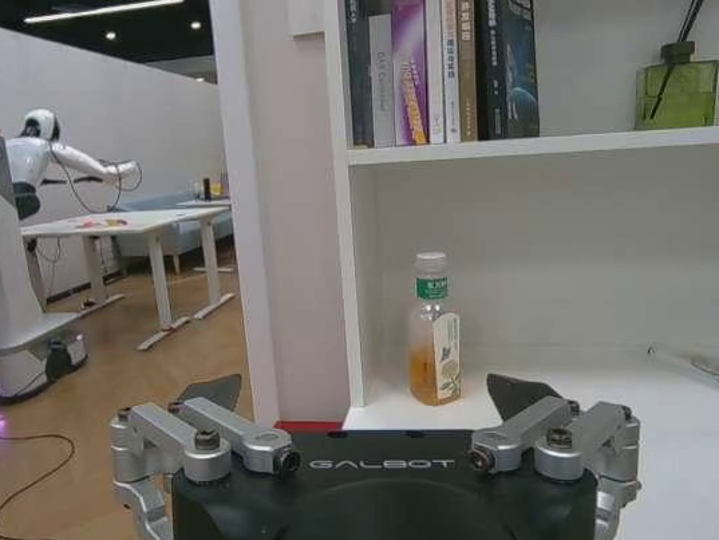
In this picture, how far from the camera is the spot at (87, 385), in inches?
Looking through the camera, the spot at (87, 385) is about 87.5 inches away.
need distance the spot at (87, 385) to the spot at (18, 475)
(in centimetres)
The direct distance between the spot at (87, 385) and the spot at (18, 475) works out to 66.9 centimetres.
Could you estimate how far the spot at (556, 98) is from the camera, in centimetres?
The spot at (556, 98) lies at roughly 67.7 centimetres from the camera.
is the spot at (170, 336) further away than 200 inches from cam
No.
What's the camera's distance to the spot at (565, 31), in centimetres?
From the lens, the spot at (565, 31) is about 66.9 centimetres away.
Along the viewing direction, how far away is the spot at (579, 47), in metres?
From the viewpoint of this photo, the spot at (579, 47) is 0.670 metres away.
